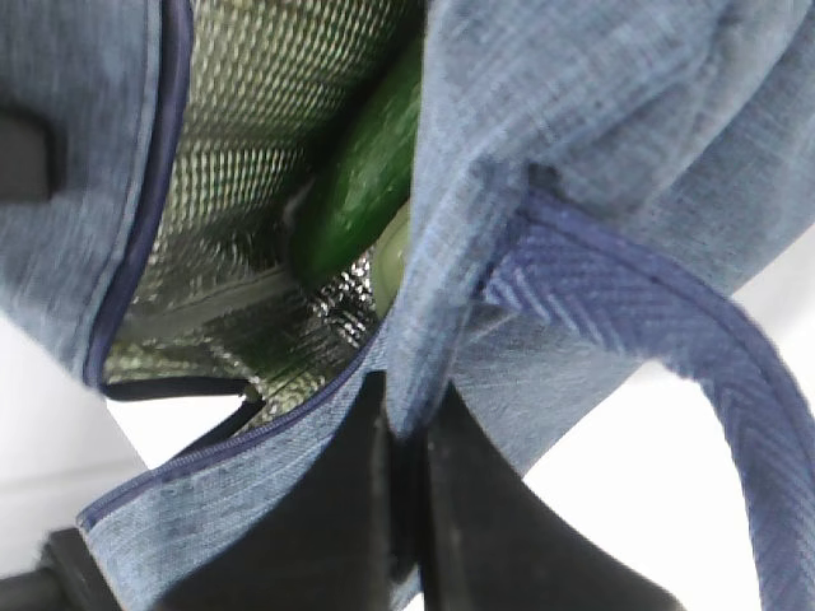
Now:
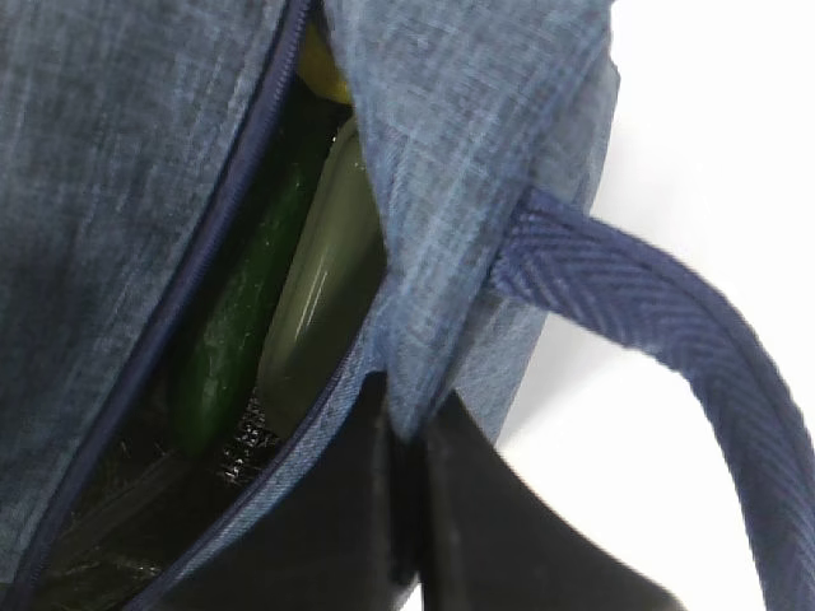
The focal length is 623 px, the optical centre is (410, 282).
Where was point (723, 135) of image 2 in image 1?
out of view
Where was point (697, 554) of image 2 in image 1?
out of view
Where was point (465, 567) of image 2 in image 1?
on the gripper
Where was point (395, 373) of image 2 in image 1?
moved
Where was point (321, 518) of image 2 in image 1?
on the gripper
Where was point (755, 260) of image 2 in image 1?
out of view
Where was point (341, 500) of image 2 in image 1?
on the gripper
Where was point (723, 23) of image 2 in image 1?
out of view
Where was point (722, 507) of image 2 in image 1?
out of view
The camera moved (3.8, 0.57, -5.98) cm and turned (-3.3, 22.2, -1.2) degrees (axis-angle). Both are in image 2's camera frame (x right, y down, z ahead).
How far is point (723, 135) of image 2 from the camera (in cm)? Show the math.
Same point in image 1: out of view, so can't triangulate
Depth ≈ 27.8 cm
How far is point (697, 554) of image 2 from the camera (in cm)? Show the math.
Same point in image 1: out of view, so can't triangulate
Depth ≈ 28.3 cm
